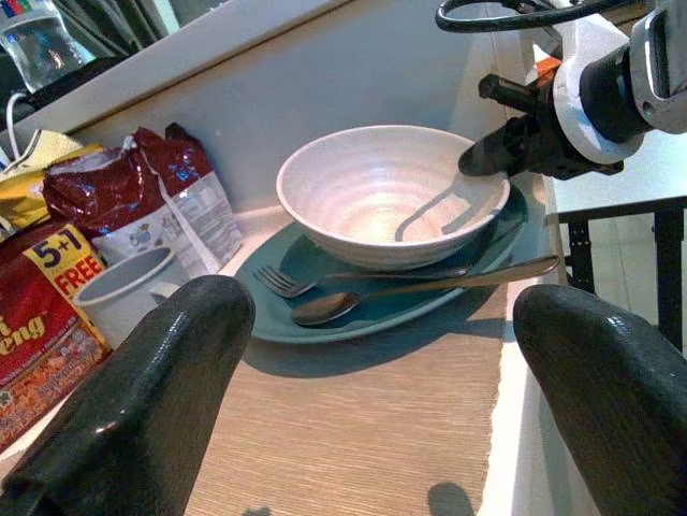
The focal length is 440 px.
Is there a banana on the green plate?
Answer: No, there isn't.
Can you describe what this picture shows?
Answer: A robot's black gripper fingers frame a wooden surface holding a green plate with a pale bowl, a fork and a spoon, with a mug and food packets on the left and another robot gripper touching the bowl.
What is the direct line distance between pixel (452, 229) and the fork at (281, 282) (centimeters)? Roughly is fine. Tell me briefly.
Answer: Looks like 15 centimetres.
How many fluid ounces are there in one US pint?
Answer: One US pint contains 16 US fluid ounces.
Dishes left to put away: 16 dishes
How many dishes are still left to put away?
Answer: 16 dishes
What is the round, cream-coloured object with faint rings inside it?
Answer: A bowl
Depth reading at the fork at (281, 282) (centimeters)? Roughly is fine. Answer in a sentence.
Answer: That's 37 centimetres.
